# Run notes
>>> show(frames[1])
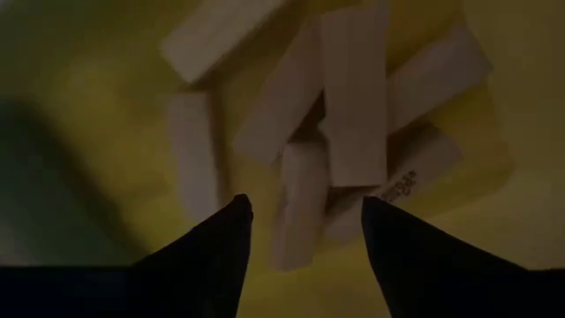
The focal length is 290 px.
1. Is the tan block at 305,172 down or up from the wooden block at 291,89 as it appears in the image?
down
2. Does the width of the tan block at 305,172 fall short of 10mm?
No.
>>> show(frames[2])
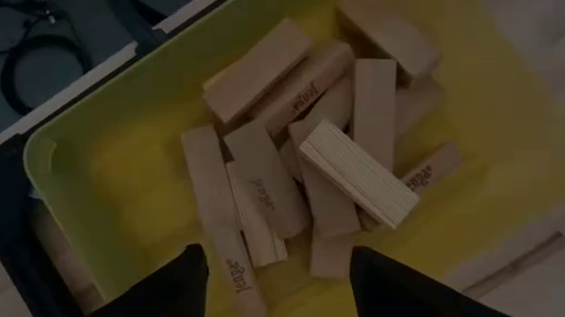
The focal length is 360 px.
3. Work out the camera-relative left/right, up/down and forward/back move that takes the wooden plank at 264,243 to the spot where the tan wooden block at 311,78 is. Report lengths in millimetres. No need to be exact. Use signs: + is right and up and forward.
(29, 105, -9)
